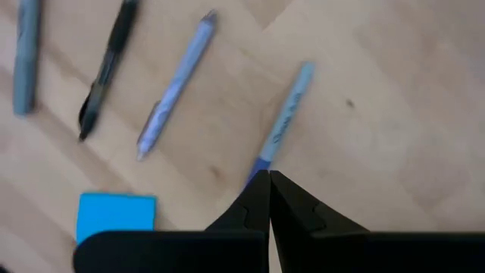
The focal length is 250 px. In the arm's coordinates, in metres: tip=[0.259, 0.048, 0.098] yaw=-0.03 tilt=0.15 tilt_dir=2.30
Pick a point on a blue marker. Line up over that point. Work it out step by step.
Blue marker: pixel (263, 161)
Spot straight below the gripper: (269, 130)
Error right in the image ≈ -0.005 m
Error up in the image ≈ -0.026 m
Image right, in the arm's axes = (cos(yaw), sin(yaw)) = (cos(-0.03), sin(-0.03)) = (1.000, -0.030)
Image up, in the arm's axes = (-sin(yaw), cos(yaw)) = (0.030, 1.000)
Move = error right * image right + error up * image up = -0.005 * (1.000, -0.030) + (-0.026) * (0.030, 1.000) = (-0.006, -0.026) m
Goal = tip + move = (0.259, 0.048) + (-0.006, -0.026) = (0.253, 0.022) m
Length of the move = sqrt((-0.006)^2 + (-0.026)^2) = 0.027 m
Lined up before the move (within 0.02 m)? 0.027 >= 0.02, so no
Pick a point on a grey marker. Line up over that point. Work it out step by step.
Grey marker: pixel (29, 54)
Spot straight below the gripper: (269, 130)
Error right in the image ≈ -0.204 m
Error up in the image ≈ 0.063 m
Image right, in the arm's axes = (cos(yaw), sin(yaw)) = (cos(-0.03), sin(-0.03)) = (1.000, -0.030)
Image up, in the arm's axes = (-sin(yaw), cos(yaw)) = (0.030, 1.000)
Move = error right * image right + error up * image up = -0.204 * (1.000, -0.030) + 0.063 * (0.030, 1.000) = (-0.202, 0.069) m
Goal = tip + move = (0.259, 0.048) + (-0.202, 0.069) = (0.057, 0.117) m
Length of the move = sqrt((-0.202)^2 + 0.069^2) = 0.213 m
Lined up before the move (within 0.02 m)? 0.213 >= 0.02, so no
